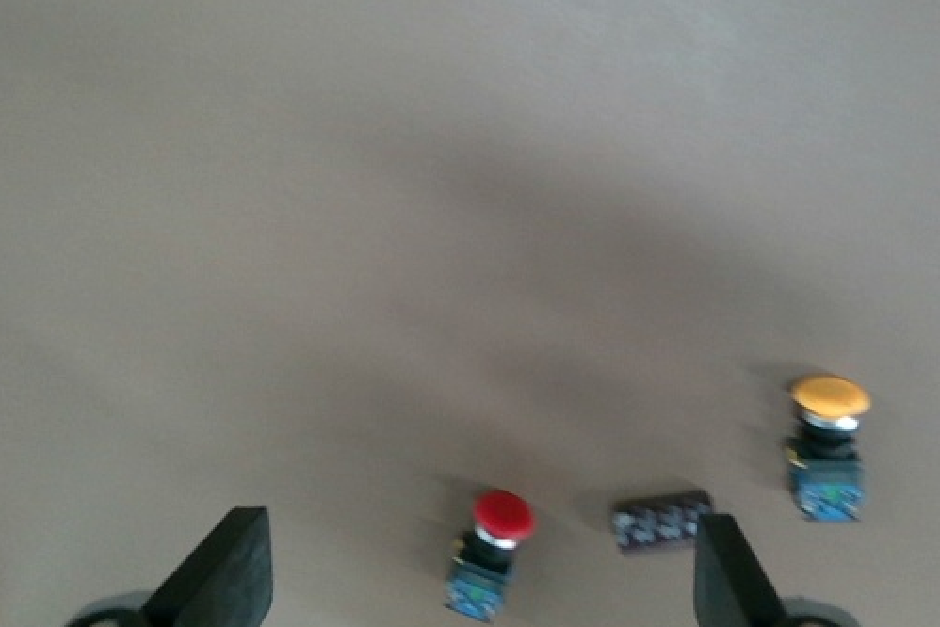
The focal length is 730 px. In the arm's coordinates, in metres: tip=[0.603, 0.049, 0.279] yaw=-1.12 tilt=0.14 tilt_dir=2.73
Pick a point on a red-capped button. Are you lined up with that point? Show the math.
Red-capped button: pixel (502, 513)
Where the gripper would land: (565, 269)
Offset right in the picture ≈ -0.040 m
Offset up in the picture ≈ -0.155 m
Picture right, in the arm's axes = (cos(yaw), sin(yaw)) = (cos(-1.12), sin(-1.12)) = (0.436, -0.900)
Picture up, in the arm's axes = (-sin(yaw), cos(yaw)) = (0.900, 0.436)
Move = offset right × picture right + offset up × picture up = -0.040 × (0.436, -0.900) + (-0.155) × (0.900, 0.436) = (-0.157, -0.032) m
Goal = tip + move = (0.603, 0.049) + (-0.157, -0.032) = (0.446, 0.017) m
Distance to move = √((-0.157)² + (-0.032)²) = 0.160 m
Lined up (within 0.02 m)? 0.160 ≥ 0.02, so no
